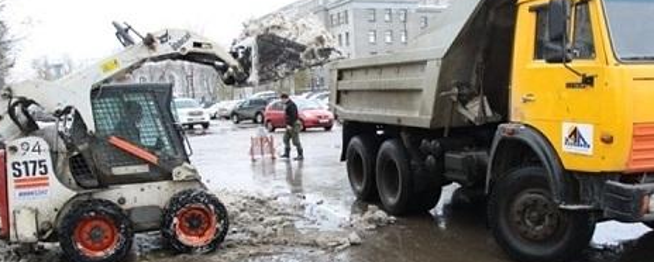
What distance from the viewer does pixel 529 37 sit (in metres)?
6.34

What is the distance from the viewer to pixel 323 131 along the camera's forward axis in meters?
27.0

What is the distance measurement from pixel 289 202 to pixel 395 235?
294 cm

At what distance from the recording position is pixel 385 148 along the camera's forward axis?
30.5 ft

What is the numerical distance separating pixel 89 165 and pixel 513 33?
14.3ft

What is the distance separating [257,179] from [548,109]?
8659mm

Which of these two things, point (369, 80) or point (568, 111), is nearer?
point (568, 111)

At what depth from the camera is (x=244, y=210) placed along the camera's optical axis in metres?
9.55

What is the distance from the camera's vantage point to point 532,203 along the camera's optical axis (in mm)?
6188

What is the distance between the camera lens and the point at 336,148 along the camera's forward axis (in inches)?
775

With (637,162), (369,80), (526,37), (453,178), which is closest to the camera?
(637,162)

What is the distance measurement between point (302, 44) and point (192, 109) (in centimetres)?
2487

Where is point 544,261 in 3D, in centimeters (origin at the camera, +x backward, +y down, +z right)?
(-615, 113, 189)

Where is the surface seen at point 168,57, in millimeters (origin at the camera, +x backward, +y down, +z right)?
(-7434, -755, -1616)

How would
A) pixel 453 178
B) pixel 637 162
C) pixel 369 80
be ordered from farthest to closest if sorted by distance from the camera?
1. pixel 369 80
2. pixel 453 178
3. pixel 637 162

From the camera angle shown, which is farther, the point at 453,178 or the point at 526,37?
the point at 453,178

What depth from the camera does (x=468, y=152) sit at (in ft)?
25.3

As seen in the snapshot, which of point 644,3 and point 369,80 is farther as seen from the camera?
point 369,80

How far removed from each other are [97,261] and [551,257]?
420 cm

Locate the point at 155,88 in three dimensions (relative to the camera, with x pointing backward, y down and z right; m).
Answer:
(-7.53, -0.44, -1.77)

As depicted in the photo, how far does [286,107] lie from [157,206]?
10.0m

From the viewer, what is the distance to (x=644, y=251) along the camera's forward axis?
667cm

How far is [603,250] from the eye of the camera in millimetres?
6794
